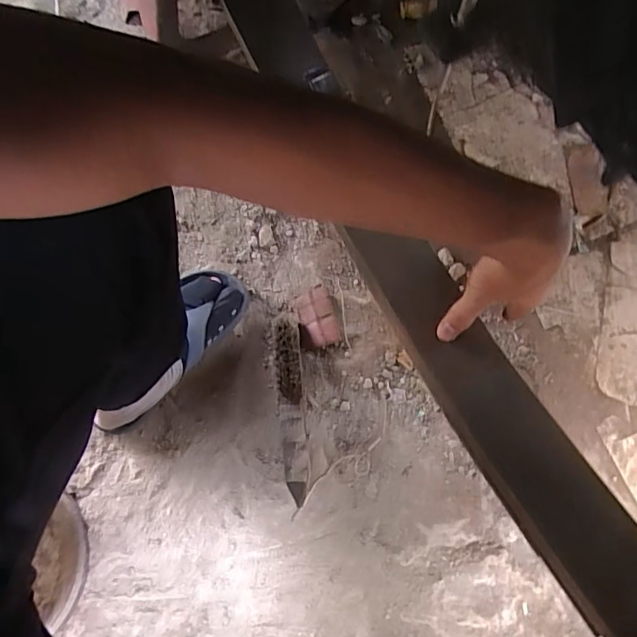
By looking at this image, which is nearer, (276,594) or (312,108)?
(312,108)

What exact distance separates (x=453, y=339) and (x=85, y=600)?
54.3 centimetres

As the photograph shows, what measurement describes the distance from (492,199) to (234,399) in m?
0.454

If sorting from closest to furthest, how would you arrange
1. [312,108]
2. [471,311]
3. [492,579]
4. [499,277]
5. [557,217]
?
[312,108], [557,217], [499,277], [471,311], [492,579]

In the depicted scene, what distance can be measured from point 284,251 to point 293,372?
7.25 inches

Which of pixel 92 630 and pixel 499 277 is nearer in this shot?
pixel 499 277

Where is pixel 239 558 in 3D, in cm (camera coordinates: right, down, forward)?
(-9.7, 29.7, 61.0)

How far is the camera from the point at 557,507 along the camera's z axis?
37.7cm

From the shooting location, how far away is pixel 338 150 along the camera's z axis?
25.1 cm

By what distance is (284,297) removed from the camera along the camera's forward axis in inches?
26.98

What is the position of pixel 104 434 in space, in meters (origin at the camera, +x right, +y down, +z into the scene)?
(-0.280, 0.151, 0.644)

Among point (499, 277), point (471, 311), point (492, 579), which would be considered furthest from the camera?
point (492, 579)

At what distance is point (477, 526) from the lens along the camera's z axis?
0.591 metres

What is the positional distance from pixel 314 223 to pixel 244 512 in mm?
397

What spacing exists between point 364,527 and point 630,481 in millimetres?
347

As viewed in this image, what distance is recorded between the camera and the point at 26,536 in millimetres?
382

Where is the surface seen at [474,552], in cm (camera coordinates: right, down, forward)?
(18.5, 27.7, 58.5)

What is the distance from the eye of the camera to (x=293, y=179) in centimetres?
24.4

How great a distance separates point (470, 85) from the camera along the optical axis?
76.7 cm

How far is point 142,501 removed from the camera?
2.026 feet

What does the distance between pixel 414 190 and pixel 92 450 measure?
0.556m

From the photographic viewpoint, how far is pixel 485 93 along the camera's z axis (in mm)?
776

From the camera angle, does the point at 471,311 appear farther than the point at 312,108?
Yes
